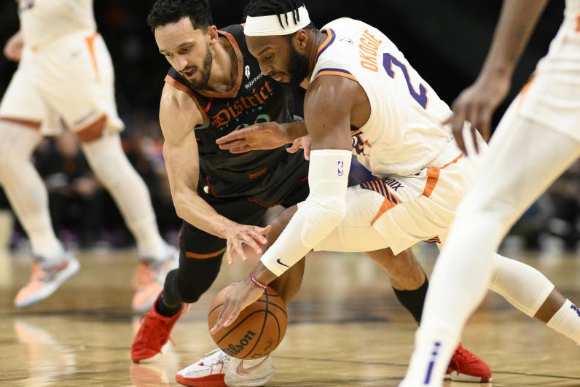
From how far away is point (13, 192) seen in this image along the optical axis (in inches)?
522

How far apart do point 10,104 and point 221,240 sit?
503 cm

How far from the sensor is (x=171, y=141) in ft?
26.1

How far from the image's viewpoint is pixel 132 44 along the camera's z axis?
37.7m

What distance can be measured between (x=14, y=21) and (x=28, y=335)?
2440 cm

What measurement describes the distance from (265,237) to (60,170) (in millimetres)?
19770

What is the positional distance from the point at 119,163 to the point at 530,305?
6.40m

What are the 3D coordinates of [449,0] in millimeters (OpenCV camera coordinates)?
(3838, -4655, 44579)

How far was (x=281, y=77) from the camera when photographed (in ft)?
23.6

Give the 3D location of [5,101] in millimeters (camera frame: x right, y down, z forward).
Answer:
(-2050, -661, 13350)

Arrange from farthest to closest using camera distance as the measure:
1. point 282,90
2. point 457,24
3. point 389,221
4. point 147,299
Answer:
point 457,24 > point 147,299 > point 282,90 > point 389,221

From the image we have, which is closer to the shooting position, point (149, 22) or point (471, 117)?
point (471, 117)

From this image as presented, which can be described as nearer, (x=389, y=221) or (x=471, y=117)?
(x=471, y=117)

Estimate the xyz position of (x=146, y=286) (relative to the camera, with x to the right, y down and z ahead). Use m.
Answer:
(-0.97, 0.63, 12.57)

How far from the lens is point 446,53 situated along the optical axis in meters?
44.8

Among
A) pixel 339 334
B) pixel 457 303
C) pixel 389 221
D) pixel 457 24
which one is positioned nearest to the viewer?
pixel 457 303

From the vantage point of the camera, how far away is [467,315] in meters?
4.84

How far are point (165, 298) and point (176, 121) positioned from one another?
3.80 feet

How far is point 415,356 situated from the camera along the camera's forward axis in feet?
15.5

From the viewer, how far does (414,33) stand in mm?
45556

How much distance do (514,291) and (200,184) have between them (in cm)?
228

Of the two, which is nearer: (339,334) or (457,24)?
(339,334)

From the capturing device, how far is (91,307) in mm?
13124
